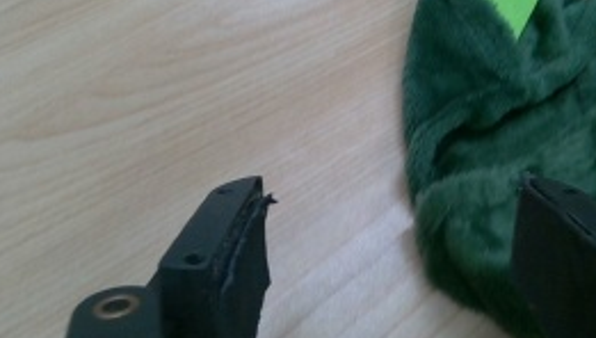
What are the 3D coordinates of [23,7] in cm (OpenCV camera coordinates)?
(-11.0, -6.5, 20.9)

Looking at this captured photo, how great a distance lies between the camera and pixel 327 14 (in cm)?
20.4

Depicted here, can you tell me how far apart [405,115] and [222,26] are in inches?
3.22

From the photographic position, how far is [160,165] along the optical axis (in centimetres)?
17.4

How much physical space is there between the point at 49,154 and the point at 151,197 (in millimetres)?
41

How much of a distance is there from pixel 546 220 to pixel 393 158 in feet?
0.302

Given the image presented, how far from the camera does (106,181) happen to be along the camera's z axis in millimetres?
172

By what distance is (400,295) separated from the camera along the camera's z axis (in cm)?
15.1

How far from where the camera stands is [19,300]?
6.06 inches

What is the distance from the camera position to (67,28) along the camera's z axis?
0.203 meters

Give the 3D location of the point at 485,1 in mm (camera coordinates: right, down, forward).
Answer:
(68, -61, 176)

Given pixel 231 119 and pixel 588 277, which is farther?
pixel 231 119

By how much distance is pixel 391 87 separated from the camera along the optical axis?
187 millimetres

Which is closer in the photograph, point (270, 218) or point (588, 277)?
point (588, 277)

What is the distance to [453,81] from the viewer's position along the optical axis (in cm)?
17.3

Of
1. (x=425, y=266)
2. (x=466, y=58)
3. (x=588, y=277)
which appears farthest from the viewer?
(x=466, y=58)

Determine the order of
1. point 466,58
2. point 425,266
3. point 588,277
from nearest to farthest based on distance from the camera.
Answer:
point 588,277 → point 425,266 → point 466,58

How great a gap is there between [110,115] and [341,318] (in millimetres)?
109

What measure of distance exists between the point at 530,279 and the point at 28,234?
15.0cm

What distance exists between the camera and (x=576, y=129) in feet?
0.512

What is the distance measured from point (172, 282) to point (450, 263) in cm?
9.7

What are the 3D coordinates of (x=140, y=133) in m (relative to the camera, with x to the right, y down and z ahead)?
(-0.055, -0.012, 0.180)

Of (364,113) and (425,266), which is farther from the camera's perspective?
(364,113)
